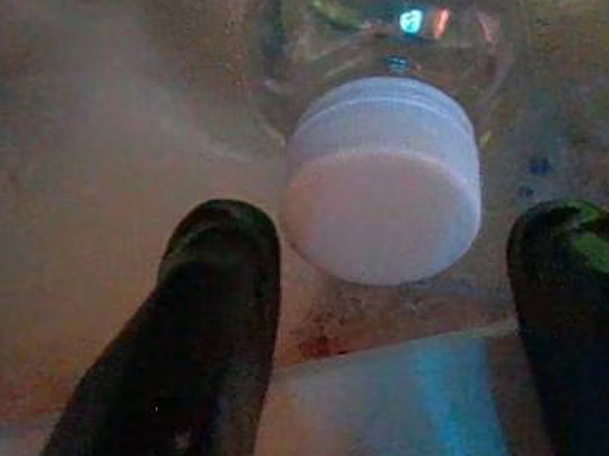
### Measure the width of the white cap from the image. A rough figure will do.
26 millimeters.

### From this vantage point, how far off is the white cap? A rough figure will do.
85 millimeters.

